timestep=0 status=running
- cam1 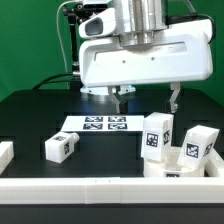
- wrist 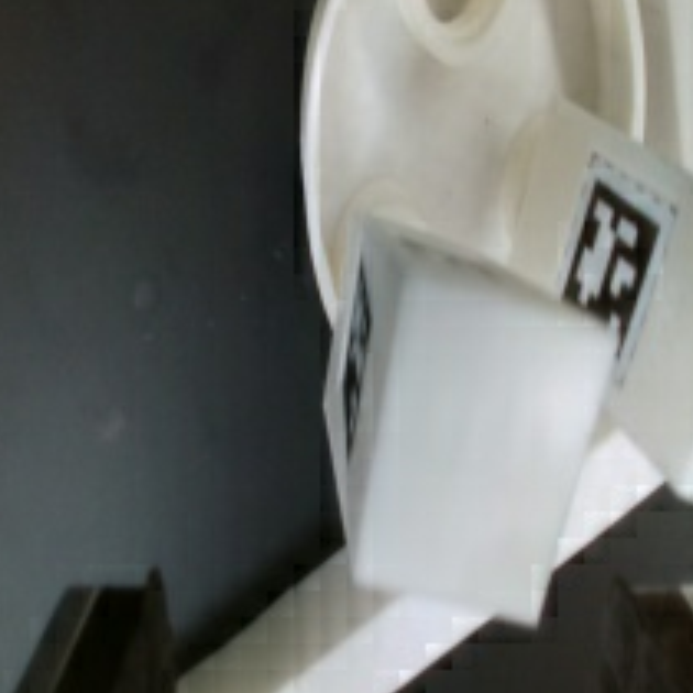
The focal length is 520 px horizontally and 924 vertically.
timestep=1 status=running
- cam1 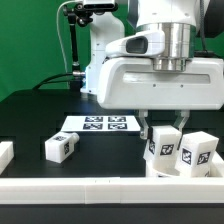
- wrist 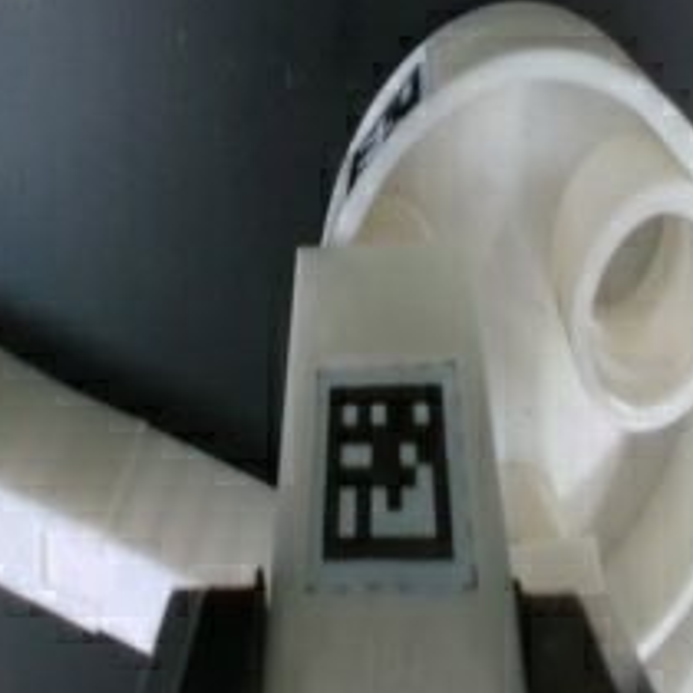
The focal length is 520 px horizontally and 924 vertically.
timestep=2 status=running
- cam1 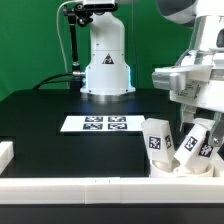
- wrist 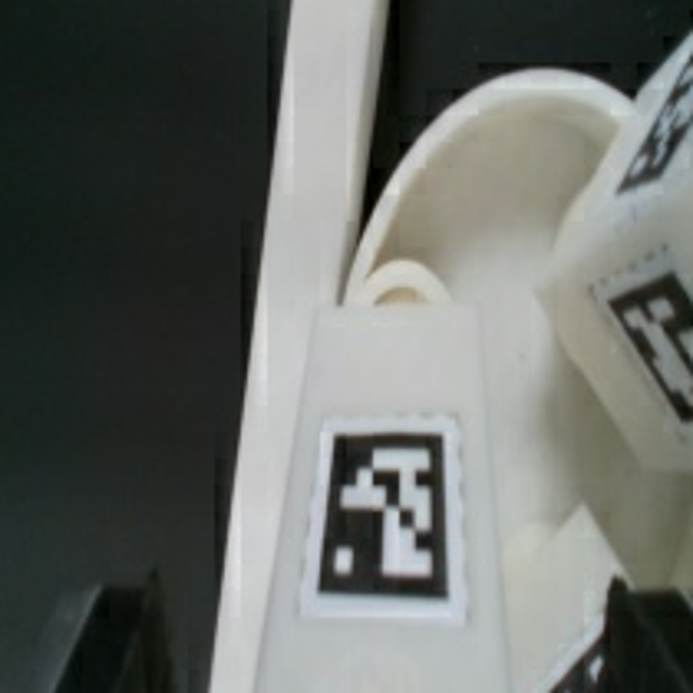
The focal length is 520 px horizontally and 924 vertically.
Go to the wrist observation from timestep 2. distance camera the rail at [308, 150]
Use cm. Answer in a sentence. The range from the camera to the rail at [308, 150] is 13.1 centimeters.
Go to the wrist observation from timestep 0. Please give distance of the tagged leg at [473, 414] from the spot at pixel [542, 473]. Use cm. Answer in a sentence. The distance of the tagged leg at [473, 414] from the spot at pixel [542, 473] is about 1.4 centimeters.
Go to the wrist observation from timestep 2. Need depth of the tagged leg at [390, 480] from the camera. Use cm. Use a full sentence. The camera's distance to the tagged leg at [390, 480] comes out to 8.7 centimeters.
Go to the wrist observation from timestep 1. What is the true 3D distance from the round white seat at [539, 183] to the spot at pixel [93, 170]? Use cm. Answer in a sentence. The actual distance between the round white seat at [539, 183] and the spot at pixel [93, 170] is close to 12.1 centimeters.
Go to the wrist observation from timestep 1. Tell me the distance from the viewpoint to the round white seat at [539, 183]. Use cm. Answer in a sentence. From where the picture was taken, the round white seat at [539, 183] is about 12.7 centimeters away.
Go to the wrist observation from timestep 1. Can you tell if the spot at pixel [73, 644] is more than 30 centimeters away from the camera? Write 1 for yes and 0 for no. 0
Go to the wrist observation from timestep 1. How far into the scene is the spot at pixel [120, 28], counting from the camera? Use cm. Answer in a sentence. Relative to the camera, the spot at pixel [120, 28] sits at a depth of 13.8 centimeters.
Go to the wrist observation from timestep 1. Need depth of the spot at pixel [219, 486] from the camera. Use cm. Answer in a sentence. The spot at pixel [219, 486] has a depth from the camera of 16.5 centimeters.
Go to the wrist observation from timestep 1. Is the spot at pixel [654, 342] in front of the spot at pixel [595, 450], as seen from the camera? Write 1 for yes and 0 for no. 1
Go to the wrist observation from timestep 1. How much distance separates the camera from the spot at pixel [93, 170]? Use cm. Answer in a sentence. The z-distance from the camera to the spot at pixel [93, 170] is 14.9 centimeters.
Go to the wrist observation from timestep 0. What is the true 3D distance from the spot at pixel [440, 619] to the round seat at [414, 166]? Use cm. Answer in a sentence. The 3D distance between the spot at pixel [440, 619] and the round seat at [414, 166] comes to 9.0 centimeters.
